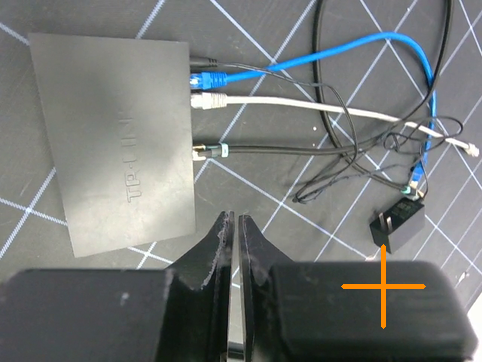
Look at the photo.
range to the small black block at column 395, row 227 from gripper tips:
0.332 m
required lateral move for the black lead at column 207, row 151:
left
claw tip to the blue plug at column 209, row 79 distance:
0.137 m
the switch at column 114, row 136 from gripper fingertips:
0.120 m
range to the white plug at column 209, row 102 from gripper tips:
0.128 m
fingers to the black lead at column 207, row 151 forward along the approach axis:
0.099 m
